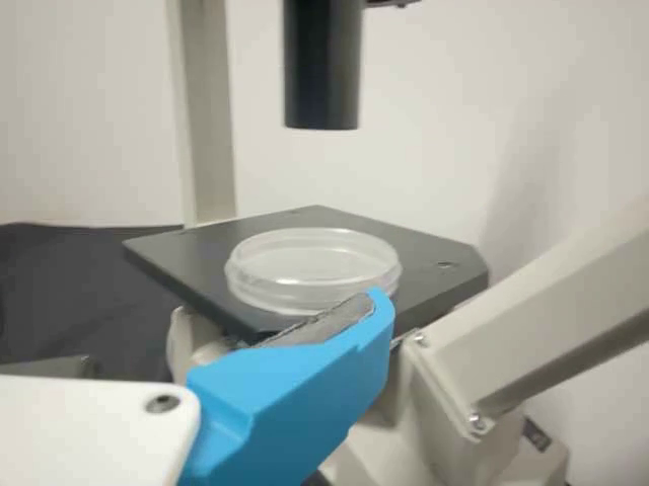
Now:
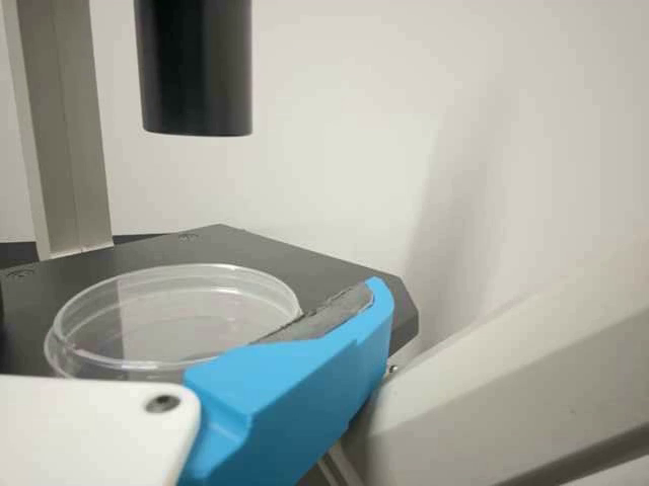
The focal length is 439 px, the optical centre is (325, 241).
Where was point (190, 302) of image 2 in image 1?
[311, 251]
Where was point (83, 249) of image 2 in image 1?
[217, 222]
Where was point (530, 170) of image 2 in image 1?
[596, 153]
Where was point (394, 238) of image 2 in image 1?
[468, 218]
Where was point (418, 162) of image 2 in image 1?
[491, 149]
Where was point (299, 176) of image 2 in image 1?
[380, 165]
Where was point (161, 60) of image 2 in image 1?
[298, 74]
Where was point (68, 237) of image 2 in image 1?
[207, 212]
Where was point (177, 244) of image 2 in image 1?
[288, 217]
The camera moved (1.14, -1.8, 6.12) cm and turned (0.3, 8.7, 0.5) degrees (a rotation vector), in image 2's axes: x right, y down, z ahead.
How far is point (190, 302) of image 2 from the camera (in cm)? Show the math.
Same point in image 1: (311, 251)
Lens distortion: small
With the camera's turn undone = (311, 251) rotated by (-0.3, -8.7, -0.5) degrees = (244, 254)
Disparity in x = 244 − 190 = 54 px
Pixels from centre = 244 − 325 = -81 px
Depth = (focal length × move right − pixels from centre × move ahead) ÷ disparity = (439 × 1.14 − (-81) × 6.12) ÷ 54 = (500.46 − (-495.72)) ÷ 54 = 996.18 ÷ 54 = 18.4 cm
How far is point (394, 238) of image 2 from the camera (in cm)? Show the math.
Same point in image 1: (468, 218)
Lens distortion: small
With the camera's turn undone = (468, 218) rotated by (-0.3, -8.7, -0.5) degrees = (397, 220)
Disparity in y = 220 − 238 = -18 px
Pixels from centre = 220 − 241 = -21 px
Depth = (focal length × move down − pixels from centre × move ahead) ÷ disparity = (439 × (-1.8) − (-21) × 6.12) ÷ (-18) = (-790.2 − (-128.52)) ÷ (-18) = -661.68 ÷ (-18) = 36.8 cm
